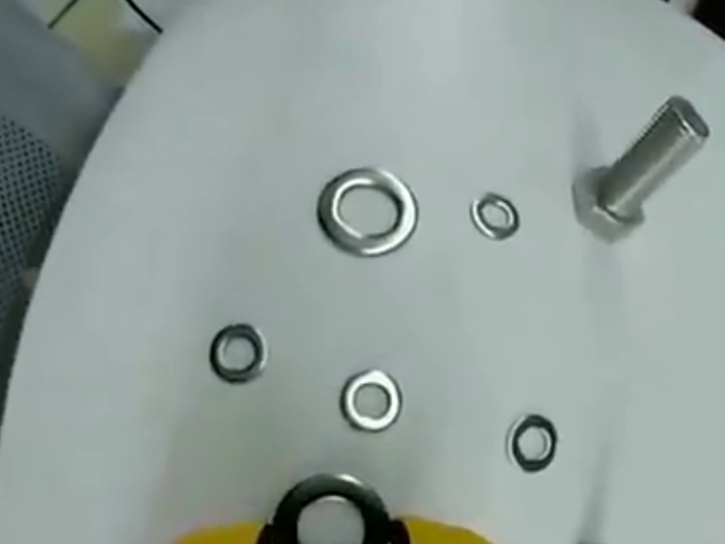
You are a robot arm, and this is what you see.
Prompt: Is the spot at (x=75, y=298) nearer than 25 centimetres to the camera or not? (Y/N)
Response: Y.

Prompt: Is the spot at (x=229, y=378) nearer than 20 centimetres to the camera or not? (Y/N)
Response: Y.

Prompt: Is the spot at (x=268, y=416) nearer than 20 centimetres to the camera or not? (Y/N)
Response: Y.

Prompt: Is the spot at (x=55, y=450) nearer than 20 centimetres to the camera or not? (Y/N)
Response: Y.

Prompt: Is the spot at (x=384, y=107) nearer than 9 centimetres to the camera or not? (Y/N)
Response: N.

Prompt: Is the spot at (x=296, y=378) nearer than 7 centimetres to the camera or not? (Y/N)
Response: N.

